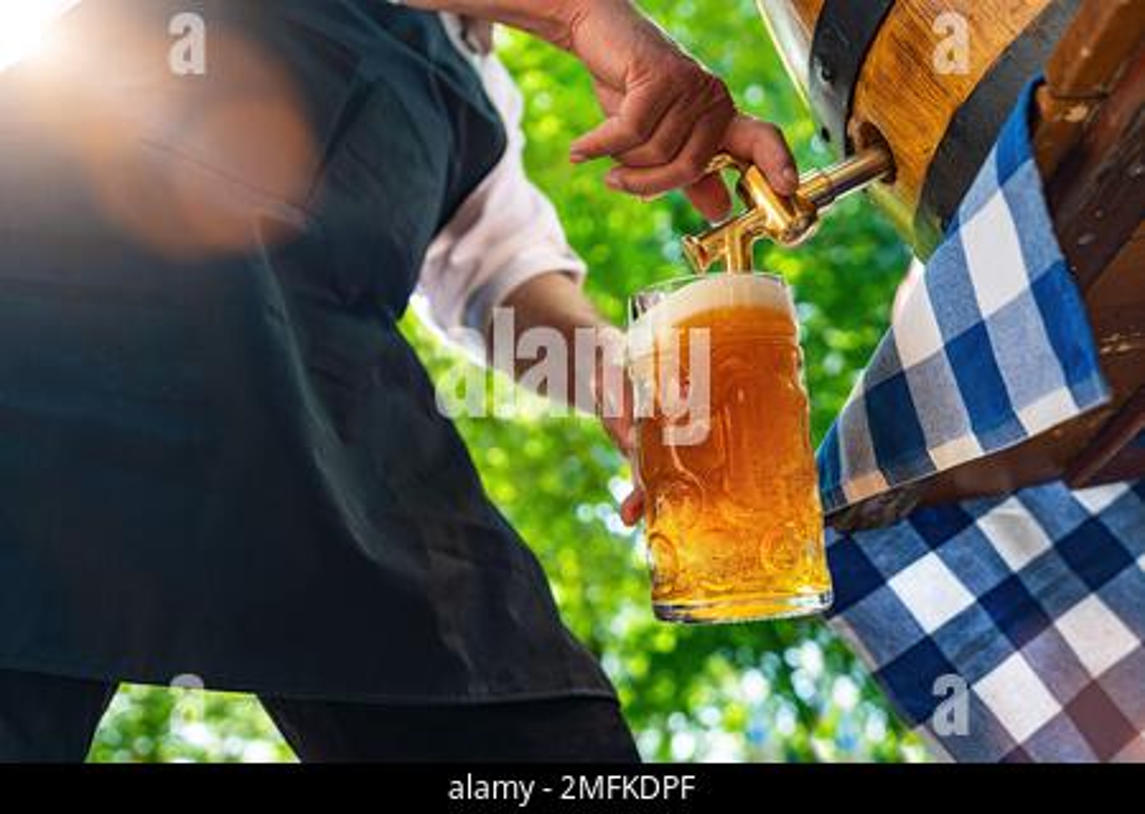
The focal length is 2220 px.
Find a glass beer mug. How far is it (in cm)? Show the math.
Position in the image: (726, 451)
Edge pixels: (706, 275), (746, 619)
Size in the image = √((746 - 706)² + (619 - 275)²) = 346 px
Actual size ≈ 19.4 cm
Distance = focal length · actual size / size in the image = 2220 · 19.4 / 346 = 124.5 cm
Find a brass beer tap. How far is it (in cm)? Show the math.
Position in the image: (779, 209)
Edge pixels: (685, 253), (889, 153)
Size in the image = √((889 - 685)² + (253 - 153)²) = 227 px
Actual size ≈ 13.1 cm
Distance = focal length · actual size / size in the image = 2220 · 13.1 / 227 = 128.1 cm
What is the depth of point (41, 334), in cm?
136.7
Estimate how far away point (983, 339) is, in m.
1.114
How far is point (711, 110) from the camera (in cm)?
138.3
